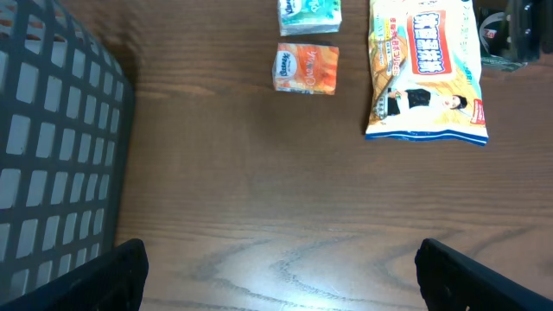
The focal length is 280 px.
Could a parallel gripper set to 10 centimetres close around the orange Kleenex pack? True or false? True.
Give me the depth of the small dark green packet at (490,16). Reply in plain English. In this image, the depth of the small dark green packet at (490,16) is roughly 32.4 centimetres.
